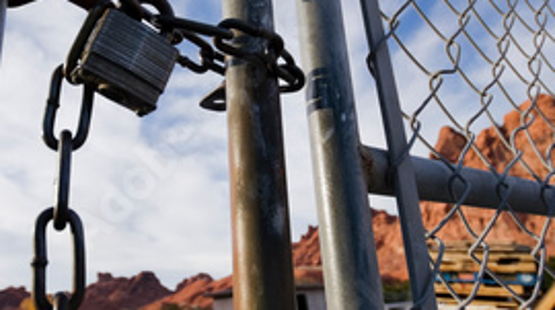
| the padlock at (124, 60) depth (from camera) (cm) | 27.2 |
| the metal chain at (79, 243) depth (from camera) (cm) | 23.7 |
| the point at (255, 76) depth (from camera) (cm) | 33.9 |
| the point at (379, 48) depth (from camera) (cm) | 37.4 |
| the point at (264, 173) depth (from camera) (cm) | 32.6 |
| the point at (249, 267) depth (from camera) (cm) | 31.5 |
